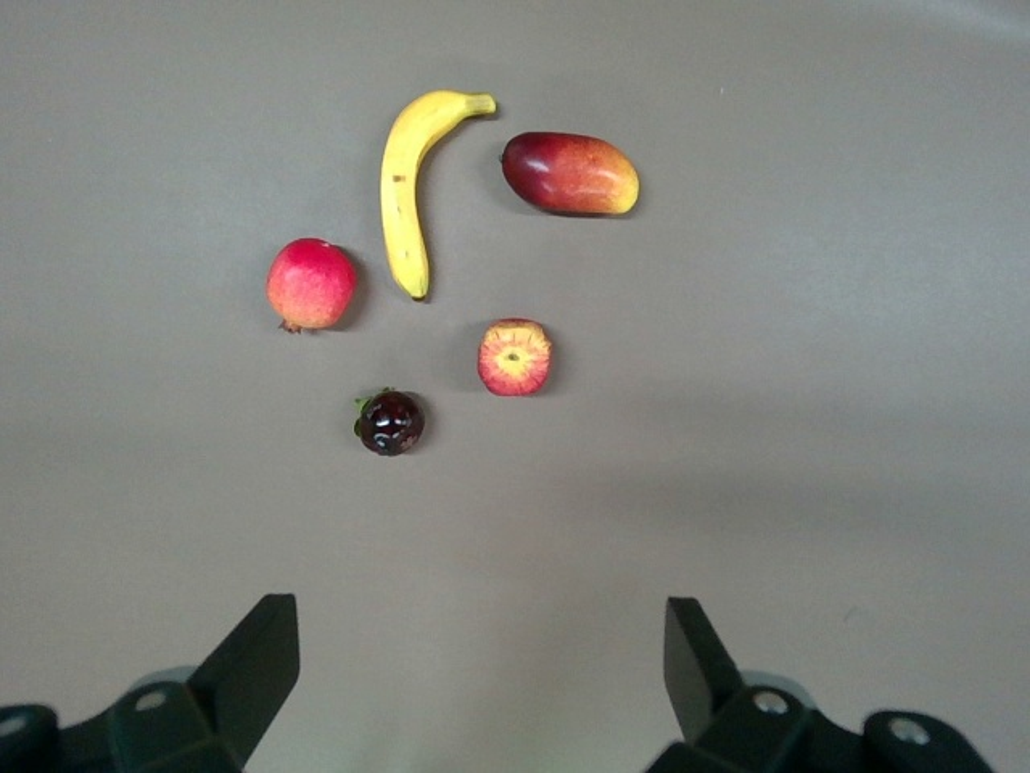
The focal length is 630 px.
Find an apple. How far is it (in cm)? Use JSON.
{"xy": [517, 345], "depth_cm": 53.8}
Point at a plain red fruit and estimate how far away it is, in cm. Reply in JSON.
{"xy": [313, 277], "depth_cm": 53.4}
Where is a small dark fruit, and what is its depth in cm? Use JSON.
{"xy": [391, 422], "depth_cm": 56.7}
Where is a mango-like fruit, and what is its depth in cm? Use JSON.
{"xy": [564, 173], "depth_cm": 52.6}
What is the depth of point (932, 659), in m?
0.641
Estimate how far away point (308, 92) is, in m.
0.570
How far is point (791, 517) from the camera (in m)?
0.621
